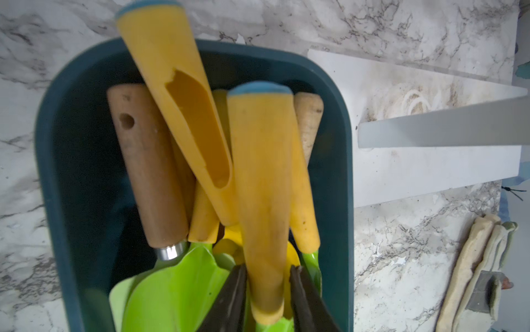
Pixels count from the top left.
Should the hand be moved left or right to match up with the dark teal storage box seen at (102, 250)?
Left
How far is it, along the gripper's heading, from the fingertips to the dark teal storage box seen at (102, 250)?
0.3 inches
